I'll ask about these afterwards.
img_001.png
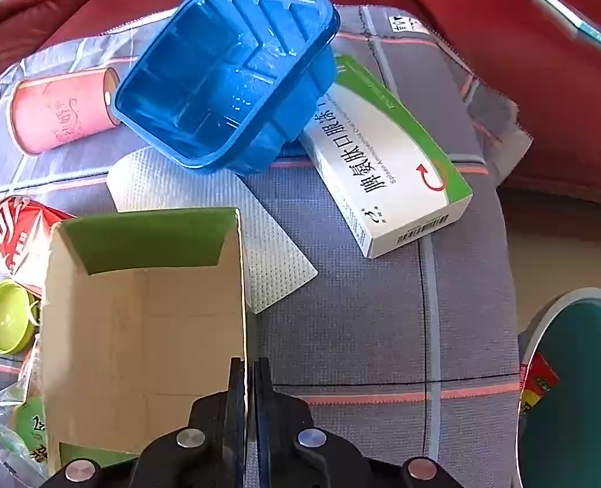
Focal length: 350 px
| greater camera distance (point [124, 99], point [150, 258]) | point [124, 99] |
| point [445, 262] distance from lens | 209 mm |
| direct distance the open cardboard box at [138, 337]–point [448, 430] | 177 mm |
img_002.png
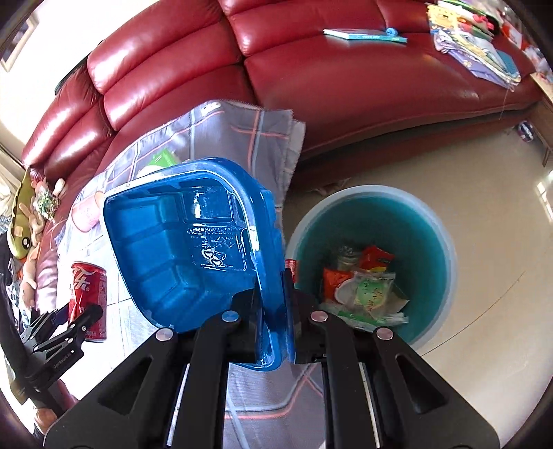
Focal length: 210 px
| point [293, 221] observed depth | 753 mm |
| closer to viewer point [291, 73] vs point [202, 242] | point [202, 242] |
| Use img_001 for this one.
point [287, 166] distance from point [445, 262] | 121 mm |
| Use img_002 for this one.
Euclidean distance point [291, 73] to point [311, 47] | 220 mm |
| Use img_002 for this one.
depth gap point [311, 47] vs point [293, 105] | 119 mm |
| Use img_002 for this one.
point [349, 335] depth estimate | 65 mm |
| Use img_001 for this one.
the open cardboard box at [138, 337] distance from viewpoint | 157 mm |
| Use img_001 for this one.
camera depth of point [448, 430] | 168 mm |
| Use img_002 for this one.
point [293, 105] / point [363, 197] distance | 286 mm |
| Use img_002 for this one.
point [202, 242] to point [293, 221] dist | 592 mm |
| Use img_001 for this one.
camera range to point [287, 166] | 238 mm |
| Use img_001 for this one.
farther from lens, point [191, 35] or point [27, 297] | point [191, 35] |
